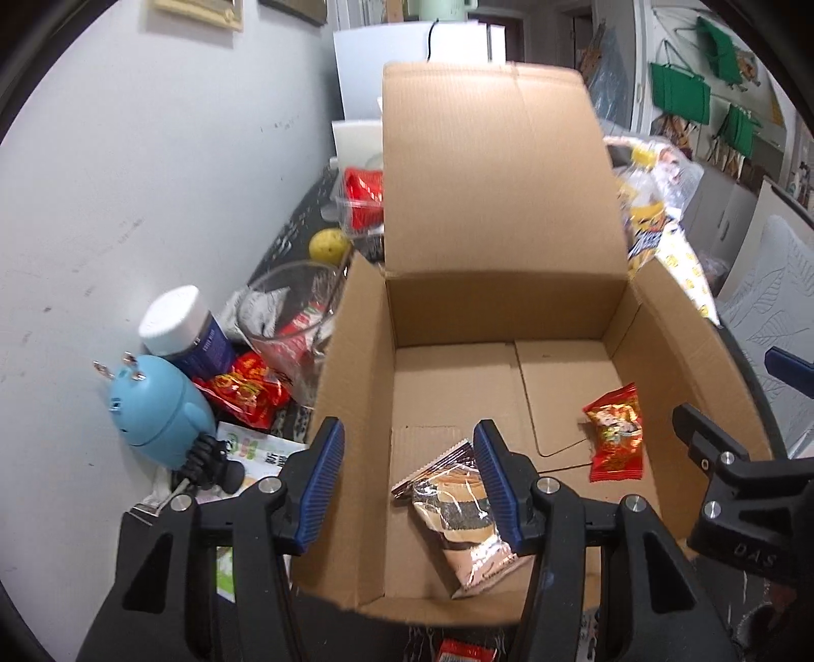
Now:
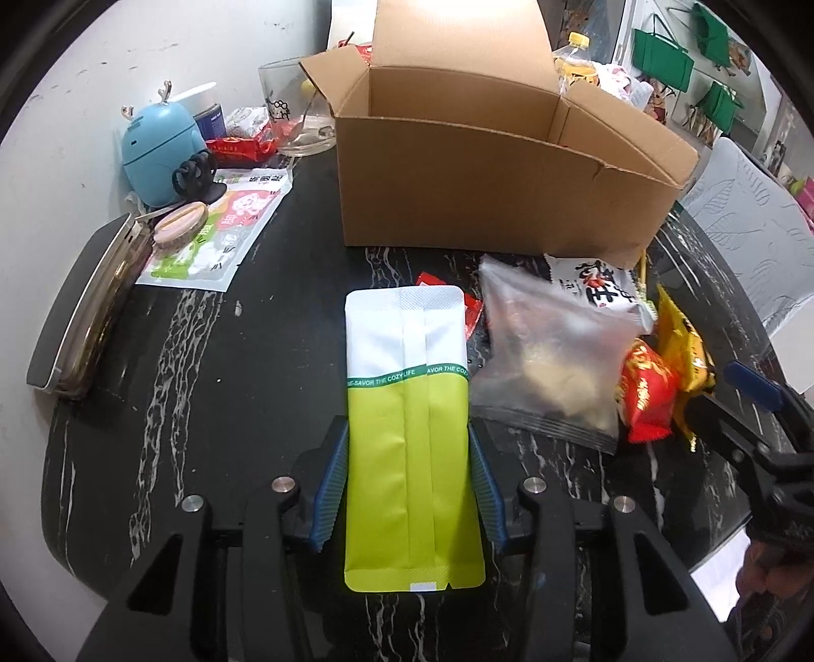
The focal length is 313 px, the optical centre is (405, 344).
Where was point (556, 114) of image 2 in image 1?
[620, 306]
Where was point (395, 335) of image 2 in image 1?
out of view
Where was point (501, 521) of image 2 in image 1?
on the gripper
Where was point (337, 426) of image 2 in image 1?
out of view
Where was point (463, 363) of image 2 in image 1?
out of view
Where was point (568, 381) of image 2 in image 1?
out of view
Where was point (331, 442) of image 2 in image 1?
on the gripper
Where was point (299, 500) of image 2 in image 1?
on the gripper
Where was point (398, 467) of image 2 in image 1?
out of view
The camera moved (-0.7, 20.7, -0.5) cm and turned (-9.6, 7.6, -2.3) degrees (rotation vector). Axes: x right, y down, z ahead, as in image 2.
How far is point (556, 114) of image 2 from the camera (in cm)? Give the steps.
Match in image 1: (620, 306)
Lens distortion: too large to triangulate
Estimated depth ≈ 27.8 cm
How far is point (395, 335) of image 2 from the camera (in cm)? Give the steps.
Match in image 1: out of view, so can't triangulate
Estimated depth ≈ 12.5 cm
